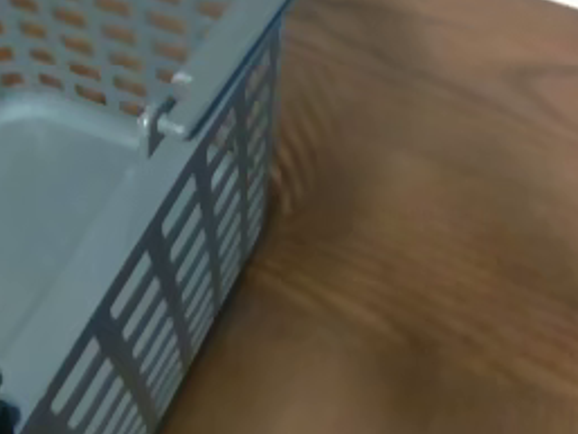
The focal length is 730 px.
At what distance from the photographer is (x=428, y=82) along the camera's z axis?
23.16 inches

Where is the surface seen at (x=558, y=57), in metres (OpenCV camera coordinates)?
(0.229, -0.135, 0.596)

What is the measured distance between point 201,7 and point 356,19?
0.25m

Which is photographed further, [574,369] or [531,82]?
[531,82]

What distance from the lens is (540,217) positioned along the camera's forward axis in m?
0.52

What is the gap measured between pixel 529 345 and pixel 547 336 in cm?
1.4

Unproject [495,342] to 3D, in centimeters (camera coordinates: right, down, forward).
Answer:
(13.8, 8.3, 47.8)

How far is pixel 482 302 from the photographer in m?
0.49

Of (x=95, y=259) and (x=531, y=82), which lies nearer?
(x=95, y=259)

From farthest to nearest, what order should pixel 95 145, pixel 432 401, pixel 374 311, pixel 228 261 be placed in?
pixel 95 145
pixel 374 311
pixel 432 401
pixel 228 261

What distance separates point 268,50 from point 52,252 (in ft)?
0.87

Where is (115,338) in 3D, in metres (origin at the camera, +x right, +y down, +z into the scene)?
(-0.062, 0.044, 0.274)

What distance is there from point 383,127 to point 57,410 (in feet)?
1.24

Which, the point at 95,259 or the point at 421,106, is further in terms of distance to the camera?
the point at 421,106

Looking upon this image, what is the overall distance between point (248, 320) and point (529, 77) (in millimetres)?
305

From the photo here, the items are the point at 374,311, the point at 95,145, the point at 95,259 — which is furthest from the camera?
the point at 95,145

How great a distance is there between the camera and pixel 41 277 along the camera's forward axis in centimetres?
50.3

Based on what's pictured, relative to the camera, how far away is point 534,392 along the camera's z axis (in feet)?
1.51

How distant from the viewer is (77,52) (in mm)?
503

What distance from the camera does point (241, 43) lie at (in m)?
0.24

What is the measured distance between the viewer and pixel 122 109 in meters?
0.54

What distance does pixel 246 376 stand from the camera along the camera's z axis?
1.565 feet

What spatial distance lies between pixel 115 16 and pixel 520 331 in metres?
0.33
